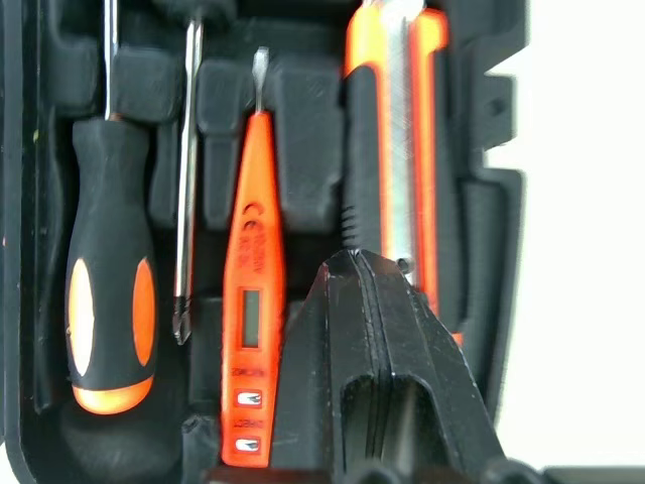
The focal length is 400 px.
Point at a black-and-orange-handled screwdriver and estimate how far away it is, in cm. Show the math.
Location: (254, 272)
Endpoints: (227, 256), (283, 258)
Size in the image = √((283 − 227)² + (258 − 256)²) = 56 px
Physical size ≈ 1.5 cm
Depth = focal length × physical size ÷ size in the image = 400 × 1.5 ÷ 56 = 10.7 cm
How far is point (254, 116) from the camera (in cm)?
10.7
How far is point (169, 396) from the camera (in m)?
0.115
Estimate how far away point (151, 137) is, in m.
0.109
